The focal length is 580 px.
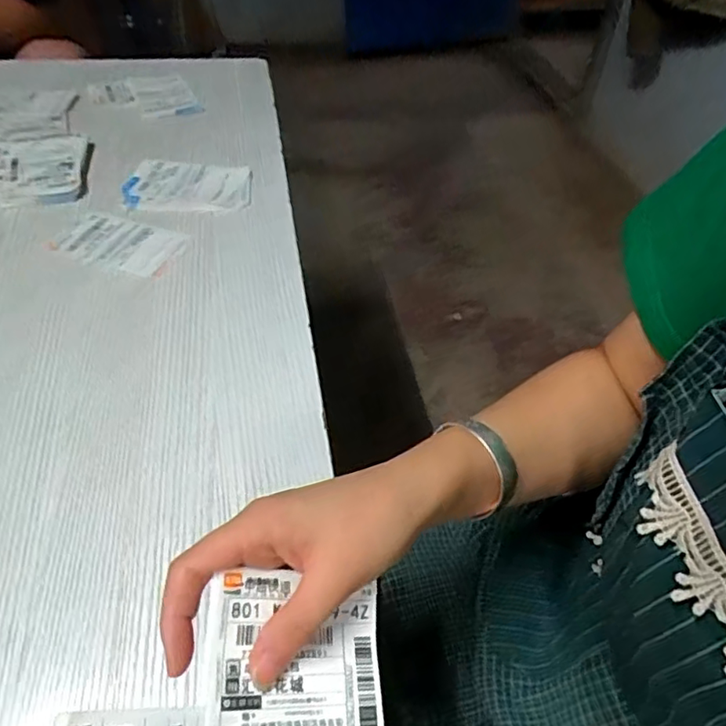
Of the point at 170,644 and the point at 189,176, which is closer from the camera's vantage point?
the point at 170,644

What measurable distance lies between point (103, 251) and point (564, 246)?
5.200ft

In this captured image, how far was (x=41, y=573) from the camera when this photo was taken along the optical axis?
0.36m

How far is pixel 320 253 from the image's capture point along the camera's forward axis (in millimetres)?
1715

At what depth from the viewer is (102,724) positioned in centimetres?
21.3

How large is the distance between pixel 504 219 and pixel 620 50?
0.82 meters

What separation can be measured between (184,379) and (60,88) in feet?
1.87

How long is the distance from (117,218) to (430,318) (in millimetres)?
1005

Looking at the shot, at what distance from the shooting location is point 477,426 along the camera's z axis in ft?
1.09

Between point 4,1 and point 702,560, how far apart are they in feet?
3.53

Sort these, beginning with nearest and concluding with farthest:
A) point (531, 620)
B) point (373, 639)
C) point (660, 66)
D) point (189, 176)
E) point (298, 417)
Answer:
point (373, 639) < point (531, 620) < point (298, 417) < point (189, 176) < point (660, 66)

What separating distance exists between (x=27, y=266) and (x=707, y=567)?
59.0 cm

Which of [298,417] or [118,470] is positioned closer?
[118,470]

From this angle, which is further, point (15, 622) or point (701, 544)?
point (15, 622)

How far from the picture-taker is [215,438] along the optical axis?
0.43 m

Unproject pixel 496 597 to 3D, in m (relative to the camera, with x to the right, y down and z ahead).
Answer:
(0.097, 0.171, 0.420)

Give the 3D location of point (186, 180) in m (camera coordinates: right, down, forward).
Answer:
(-0.202, -0.209, 0.662)

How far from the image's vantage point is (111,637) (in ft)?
1.10

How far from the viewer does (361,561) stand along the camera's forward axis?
0.26 metres

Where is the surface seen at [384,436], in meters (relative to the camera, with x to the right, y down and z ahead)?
(0.059, 0.202, 1.590)

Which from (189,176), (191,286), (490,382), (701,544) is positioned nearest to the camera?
(701,544)

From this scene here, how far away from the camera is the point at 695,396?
276mm

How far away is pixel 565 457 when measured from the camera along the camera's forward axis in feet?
1.14
